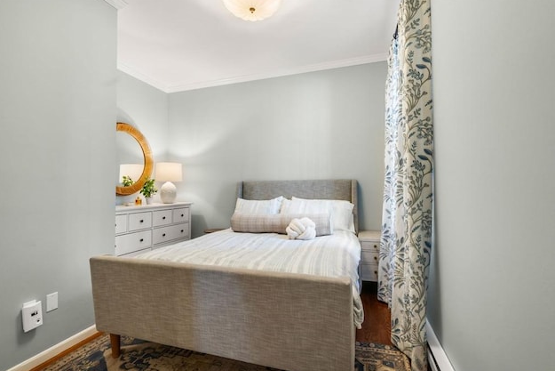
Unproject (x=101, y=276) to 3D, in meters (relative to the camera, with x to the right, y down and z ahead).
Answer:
(-1.12, 0.58, 1.60)

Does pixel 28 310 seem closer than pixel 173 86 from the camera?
Yes

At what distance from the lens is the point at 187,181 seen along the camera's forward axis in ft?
12.7

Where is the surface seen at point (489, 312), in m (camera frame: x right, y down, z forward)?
(0.74, 0.44, 0.87)

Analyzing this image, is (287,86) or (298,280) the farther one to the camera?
(287,86)

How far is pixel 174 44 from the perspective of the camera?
2766 millimetres

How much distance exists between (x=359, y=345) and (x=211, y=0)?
2.90m

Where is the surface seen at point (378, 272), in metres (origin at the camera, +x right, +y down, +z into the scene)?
(0.99, 0.85, 2.44)

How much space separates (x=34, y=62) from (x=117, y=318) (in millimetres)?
1700

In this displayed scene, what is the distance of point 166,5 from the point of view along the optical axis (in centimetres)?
215

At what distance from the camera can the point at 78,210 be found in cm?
185

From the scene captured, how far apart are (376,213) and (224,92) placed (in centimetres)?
270

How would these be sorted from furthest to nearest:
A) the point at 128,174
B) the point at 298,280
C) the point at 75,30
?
the point at 128,174 > the point at 75,30 > the point at 298,280

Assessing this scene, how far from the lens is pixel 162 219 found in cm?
315

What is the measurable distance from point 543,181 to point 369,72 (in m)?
2.84

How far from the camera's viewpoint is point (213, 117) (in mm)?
3746

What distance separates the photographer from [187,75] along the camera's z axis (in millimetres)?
3518

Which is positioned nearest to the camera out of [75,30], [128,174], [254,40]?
[75,30]

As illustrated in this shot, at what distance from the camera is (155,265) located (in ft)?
4.78

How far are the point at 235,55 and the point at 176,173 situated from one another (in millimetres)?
1779

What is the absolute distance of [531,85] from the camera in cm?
65

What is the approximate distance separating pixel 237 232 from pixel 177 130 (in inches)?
84.7
